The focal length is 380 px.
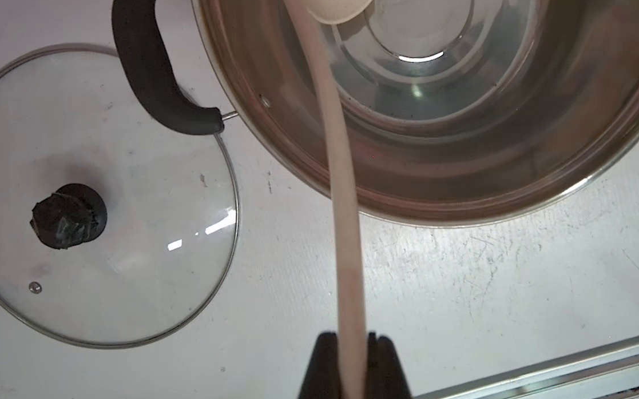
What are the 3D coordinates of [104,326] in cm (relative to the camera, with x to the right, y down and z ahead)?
(-19.2, 10.3, 38.9)

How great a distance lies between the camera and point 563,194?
0.647 ft

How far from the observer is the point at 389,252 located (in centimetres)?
34.3

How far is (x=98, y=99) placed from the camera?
0.33 m

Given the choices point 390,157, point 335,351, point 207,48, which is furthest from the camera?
point 390,157

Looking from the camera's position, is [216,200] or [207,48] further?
[216,200]

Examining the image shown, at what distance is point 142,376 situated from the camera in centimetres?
40.2

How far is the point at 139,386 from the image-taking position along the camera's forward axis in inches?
15.99

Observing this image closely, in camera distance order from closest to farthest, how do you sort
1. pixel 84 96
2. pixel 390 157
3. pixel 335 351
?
pixel 335 351, pixel 390 157, pixel 84 96

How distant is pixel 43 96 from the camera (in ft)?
1.10

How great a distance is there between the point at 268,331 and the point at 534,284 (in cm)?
24.2

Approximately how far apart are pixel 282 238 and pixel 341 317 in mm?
255

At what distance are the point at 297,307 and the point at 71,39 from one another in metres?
0.28

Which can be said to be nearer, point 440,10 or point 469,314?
point 440,10

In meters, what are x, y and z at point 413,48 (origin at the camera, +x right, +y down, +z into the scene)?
(0.077, -0.115, 0.293)

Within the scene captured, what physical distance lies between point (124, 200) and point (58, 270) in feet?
0.29

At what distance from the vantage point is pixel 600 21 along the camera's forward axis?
224mm

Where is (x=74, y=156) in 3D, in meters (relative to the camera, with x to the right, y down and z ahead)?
(-0.205, -0.037, 0.347)

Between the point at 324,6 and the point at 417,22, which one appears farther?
the point at 417,22

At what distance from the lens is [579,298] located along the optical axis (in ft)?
1.09

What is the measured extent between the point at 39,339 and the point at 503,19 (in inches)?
19.27

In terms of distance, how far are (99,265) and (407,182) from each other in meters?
0.29

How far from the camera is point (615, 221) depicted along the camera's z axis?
311 millimetres
